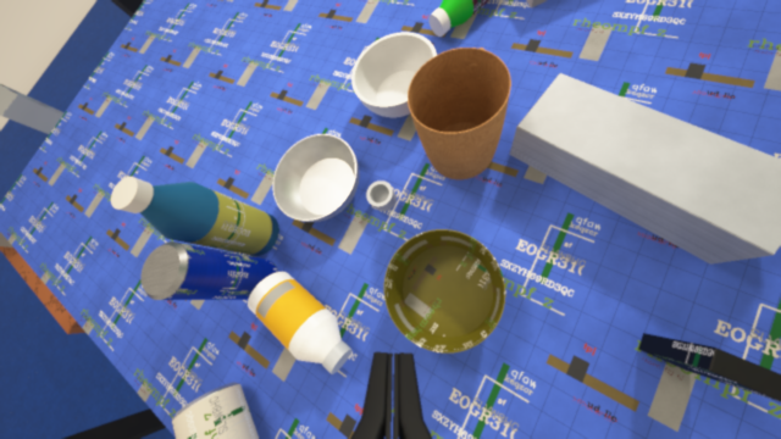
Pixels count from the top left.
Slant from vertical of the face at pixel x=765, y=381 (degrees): 90 degrees
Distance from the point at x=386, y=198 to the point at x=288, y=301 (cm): 16 centimeters
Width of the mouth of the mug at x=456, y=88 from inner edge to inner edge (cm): 9 centimeters
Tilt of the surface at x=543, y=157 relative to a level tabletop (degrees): 90 degrees
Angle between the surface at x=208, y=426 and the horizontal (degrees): 37 degrees
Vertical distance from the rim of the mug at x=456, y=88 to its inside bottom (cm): 11 centimeters
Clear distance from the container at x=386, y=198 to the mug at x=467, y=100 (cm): 5 centimeters
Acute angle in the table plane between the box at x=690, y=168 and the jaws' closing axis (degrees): 40 degrees
